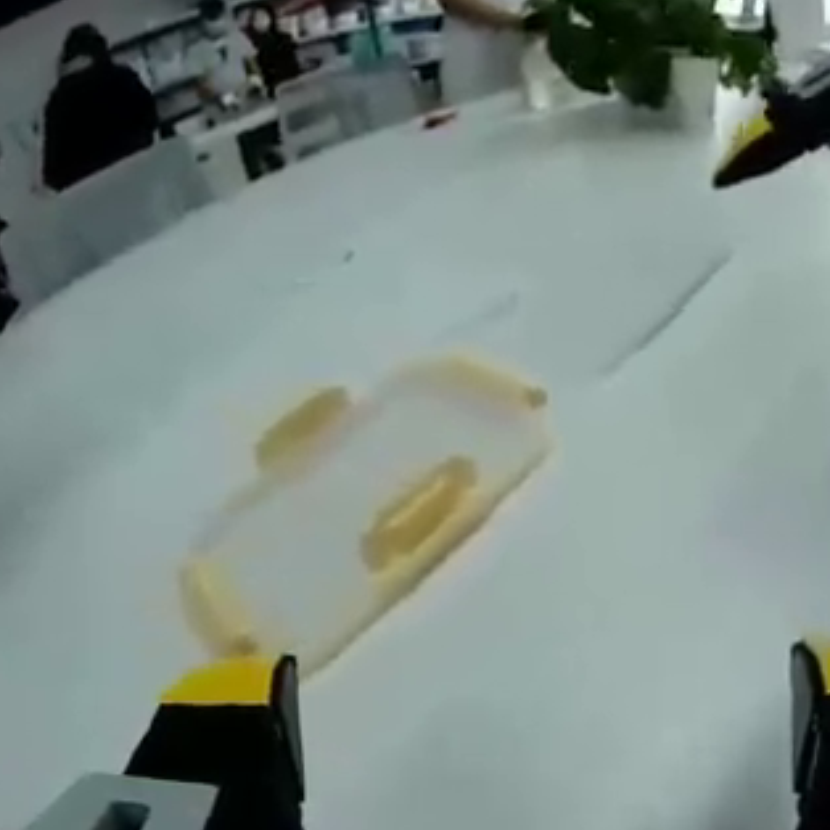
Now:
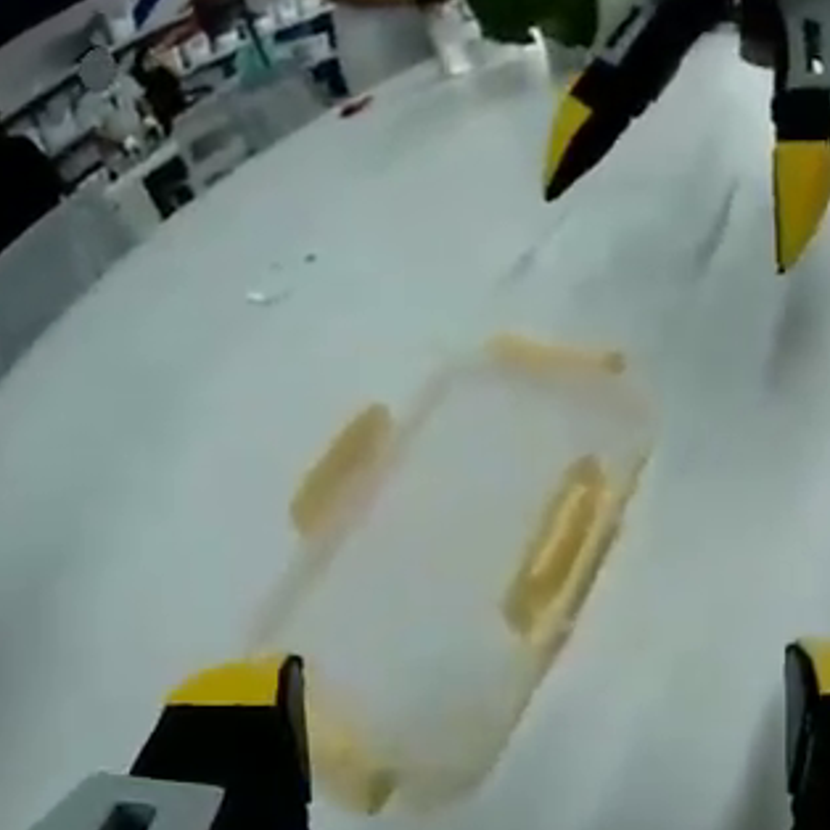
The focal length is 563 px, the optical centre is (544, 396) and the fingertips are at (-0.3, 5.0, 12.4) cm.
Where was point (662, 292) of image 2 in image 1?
[605, 350]
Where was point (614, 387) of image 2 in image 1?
[528, 416]
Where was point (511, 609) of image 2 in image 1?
[367, 552]
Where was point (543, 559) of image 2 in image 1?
[398, 519]
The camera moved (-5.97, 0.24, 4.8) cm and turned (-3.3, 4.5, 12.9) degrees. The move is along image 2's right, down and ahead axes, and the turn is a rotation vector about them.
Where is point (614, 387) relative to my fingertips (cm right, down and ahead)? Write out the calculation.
Same point in image 1: (528, 416)
Lens distortion: small
Corrected for the turn = (528, 416) rotated by (3.3, -4.5, -12.9) degrees = (485, 392)
Shift in x = 485 - 614 = -129 px
Pixels from centre = 485 - 544 = -59 px
Depth = (focal length * move right - pixels from centre * move ahead) / shift = (563 * (-5.97) - (-59) * 4.8) / (-129) = (-3361.11 - (-283.2)) / (-129) = -3077.91 / (-129) = 23.9 cm
Right of the camera = (x - centre x) * depth / focal length = (614 - 544) * 23.9 / 563 = 3.0 cm
Down from the camera = (y - centre y) * depth / focal length = (387 - 396) * 23.9 / 563 = -0.4 cm
Offset = (right, down, depth) - fingertips = (3.0, -0.4, 23.9) - (-0.3, 5.0, 12.4) = (3.3, -5.4, 11.5) cm
Between the fingers? no
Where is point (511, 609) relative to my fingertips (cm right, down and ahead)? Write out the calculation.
Same point in image 1: (367, 552)
Lens distortion: too large to triangulate
Depth by eye: about 14.7 cm
Right of the camera: about -0.9 cm
Down from the camera: about 5.9 cm
Offset = (right, down, depth) - fingertips = (-0.9, 5.9, 14.7) - (-0.3, 5.0, 12.4) = (-0.6, 0.9, 2.3) cm
Between the fingers? no
